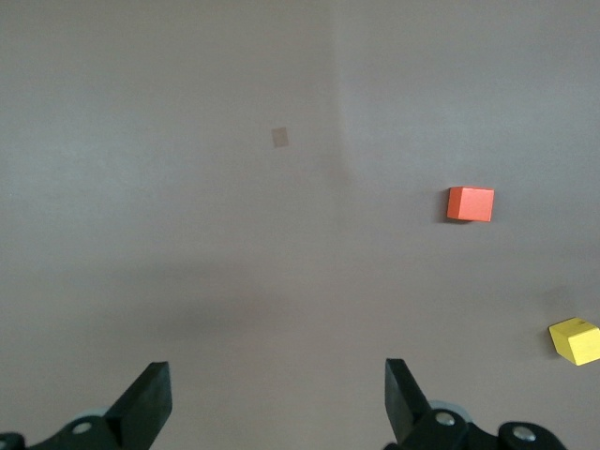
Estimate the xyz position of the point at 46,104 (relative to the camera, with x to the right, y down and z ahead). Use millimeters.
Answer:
(-412, -200, 579)

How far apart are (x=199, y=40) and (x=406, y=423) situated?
0.60 m

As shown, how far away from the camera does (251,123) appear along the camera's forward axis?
576 millimetres

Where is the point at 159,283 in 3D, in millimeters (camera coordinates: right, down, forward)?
(-239, 91, 605)

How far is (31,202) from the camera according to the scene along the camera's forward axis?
595 mm

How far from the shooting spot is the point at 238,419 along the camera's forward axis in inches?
24.71

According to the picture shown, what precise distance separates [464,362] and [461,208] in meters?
0.27

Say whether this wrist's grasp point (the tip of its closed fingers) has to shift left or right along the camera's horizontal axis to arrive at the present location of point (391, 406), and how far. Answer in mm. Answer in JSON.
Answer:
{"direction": "right", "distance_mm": 44}

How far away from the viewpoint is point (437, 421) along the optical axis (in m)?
0.10

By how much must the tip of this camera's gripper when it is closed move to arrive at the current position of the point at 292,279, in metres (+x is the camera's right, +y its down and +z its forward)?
(-0.008, 0.021, 0.437)

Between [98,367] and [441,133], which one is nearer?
[441,133]

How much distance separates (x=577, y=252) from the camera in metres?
0.59

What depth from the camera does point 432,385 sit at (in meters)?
0.62

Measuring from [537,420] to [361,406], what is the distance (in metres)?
0.30

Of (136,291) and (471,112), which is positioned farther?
(136,291)

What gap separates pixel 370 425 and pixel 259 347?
237 mm

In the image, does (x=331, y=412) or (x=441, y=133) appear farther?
(x=331, y=412)

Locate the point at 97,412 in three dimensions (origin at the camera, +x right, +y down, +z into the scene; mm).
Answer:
(-359, 321, 631)

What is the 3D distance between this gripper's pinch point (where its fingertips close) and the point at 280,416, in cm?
53.2

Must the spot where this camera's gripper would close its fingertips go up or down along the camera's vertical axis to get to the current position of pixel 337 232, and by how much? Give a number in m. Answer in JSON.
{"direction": "up", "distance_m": 0.058}

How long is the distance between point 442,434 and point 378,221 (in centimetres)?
50.3

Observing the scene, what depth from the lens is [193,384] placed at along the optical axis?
0.62m

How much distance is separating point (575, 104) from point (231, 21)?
1.816ft

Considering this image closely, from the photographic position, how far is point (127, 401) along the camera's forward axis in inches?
4.63

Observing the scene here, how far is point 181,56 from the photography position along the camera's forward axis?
56.7 cm
